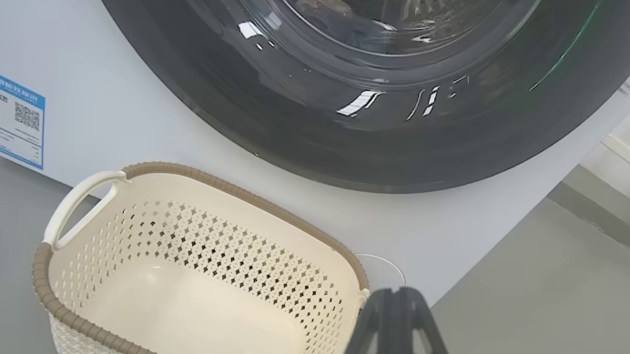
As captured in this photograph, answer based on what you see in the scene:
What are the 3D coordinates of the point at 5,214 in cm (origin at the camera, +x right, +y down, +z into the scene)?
(-32.8, 4.3, 54.1)

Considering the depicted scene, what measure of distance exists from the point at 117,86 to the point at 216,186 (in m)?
0.130

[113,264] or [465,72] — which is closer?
[465,72]

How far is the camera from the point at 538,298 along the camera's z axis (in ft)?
2.744

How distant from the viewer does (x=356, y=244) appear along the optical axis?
53.6 cm

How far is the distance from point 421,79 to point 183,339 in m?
0.373

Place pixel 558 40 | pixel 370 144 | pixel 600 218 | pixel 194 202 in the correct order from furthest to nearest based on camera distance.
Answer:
pixel 600 218
pixel 194 202
pixel 370 144
pixel 558 40

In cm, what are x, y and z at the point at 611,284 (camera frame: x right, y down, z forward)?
(77.7, 28.1, 103.0)

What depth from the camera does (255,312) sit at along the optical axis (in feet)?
1.838

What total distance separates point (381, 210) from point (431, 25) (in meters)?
0.202

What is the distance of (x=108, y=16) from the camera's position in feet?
1.440

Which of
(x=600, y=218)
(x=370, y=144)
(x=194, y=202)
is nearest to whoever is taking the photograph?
(x=370, y=144)

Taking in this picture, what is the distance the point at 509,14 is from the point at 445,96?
8.6 centimetres

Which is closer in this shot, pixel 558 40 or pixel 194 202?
pixel 558 40

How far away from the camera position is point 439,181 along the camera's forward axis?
1.367 feet

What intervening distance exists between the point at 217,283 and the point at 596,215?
1207mm

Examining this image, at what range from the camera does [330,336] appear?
483 millimetres

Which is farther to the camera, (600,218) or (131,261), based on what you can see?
(600,218)

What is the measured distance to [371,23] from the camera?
0.426 meters

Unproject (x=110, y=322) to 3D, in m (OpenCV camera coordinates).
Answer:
(-0.209, 0.153, 0.494)

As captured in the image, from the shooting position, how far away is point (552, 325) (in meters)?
0.793

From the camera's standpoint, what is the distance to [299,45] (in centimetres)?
43.5

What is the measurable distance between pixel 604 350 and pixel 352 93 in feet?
2.663
